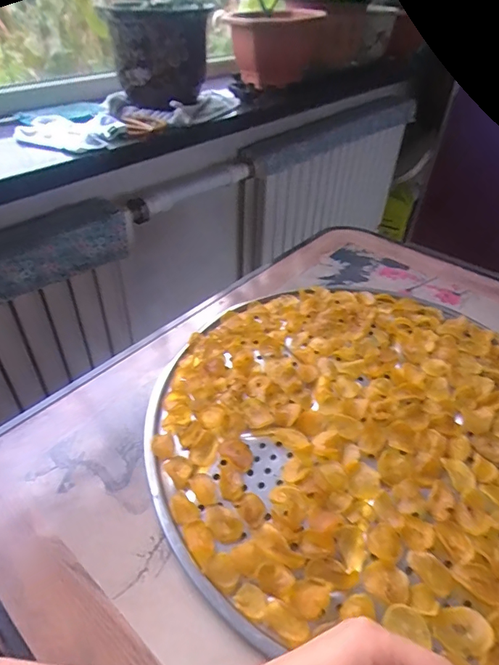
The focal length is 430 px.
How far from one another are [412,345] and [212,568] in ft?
1.27

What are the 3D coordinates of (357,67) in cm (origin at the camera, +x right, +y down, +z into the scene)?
(34.1, -83.4, 136.9)

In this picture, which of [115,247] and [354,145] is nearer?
[115,247]

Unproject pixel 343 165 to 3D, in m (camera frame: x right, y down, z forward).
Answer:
(0.327, -0.583, 1.515)

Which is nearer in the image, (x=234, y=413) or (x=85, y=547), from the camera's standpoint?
(x=85, y=547)

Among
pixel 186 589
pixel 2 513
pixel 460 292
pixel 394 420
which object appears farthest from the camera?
pixel 460 292

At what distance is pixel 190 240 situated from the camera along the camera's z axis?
1235 mm

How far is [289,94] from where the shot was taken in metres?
1.18

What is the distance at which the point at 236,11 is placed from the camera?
100.8 cm

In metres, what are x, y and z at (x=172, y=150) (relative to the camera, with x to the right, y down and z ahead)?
(-0.159, -0.372, 0.885)

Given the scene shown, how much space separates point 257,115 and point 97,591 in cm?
107.0

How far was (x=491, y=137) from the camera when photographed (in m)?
1.78

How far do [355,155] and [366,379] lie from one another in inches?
48.05

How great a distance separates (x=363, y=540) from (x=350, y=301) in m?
0.36

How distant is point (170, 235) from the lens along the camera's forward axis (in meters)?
1.13

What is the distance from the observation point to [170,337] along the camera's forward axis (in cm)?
59.3

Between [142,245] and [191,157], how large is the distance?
0.759 feet

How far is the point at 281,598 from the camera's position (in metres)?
0.36

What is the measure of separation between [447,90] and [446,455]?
1.72 m

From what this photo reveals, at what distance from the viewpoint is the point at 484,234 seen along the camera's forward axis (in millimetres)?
1992

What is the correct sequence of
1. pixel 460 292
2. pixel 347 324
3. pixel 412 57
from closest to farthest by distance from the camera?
pixel 347 324, pixel 460 292, pixel 412 57

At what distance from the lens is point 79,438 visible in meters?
0.48

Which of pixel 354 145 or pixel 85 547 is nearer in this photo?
pixel 85 547
